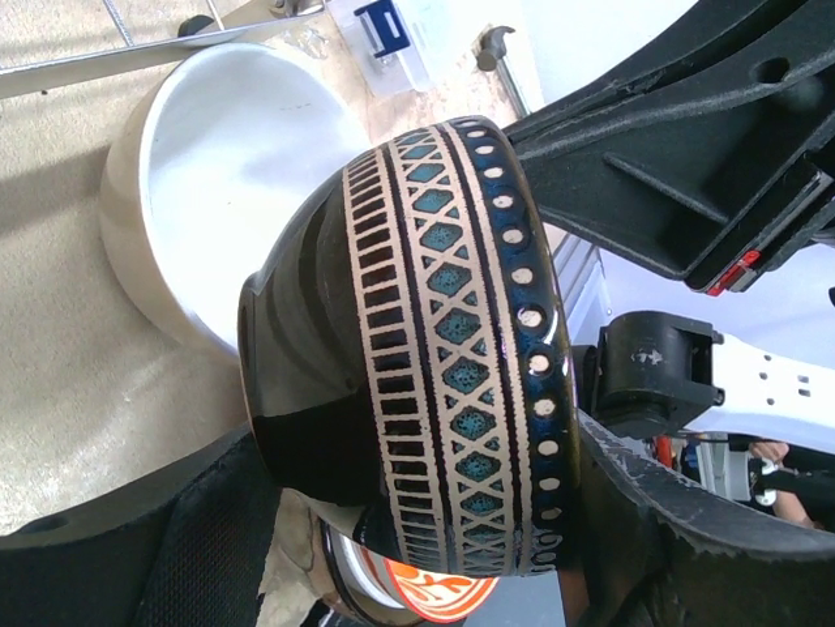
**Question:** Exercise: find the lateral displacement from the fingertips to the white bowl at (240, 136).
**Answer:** 8.0 cm to the left

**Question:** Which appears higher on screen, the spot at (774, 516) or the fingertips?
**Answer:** the fingertips

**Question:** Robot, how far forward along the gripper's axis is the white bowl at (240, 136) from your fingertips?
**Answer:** 12.7 cm

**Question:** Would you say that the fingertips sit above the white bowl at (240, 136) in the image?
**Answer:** no

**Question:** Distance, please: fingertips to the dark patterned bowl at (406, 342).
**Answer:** 6.1 cm

